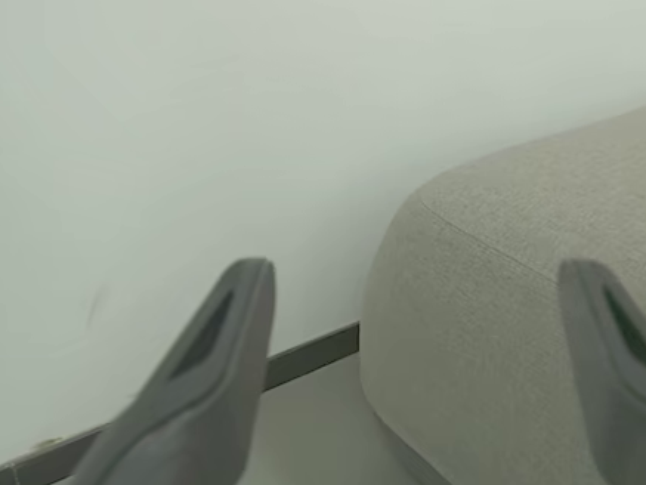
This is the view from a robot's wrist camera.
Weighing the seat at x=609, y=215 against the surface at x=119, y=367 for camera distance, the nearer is the seat at x=609, y=215.
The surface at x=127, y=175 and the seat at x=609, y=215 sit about 44.9 cm from each other.
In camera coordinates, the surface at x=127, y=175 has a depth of 71.8 cm.
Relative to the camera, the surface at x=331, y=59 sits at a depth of 77.6 cm.
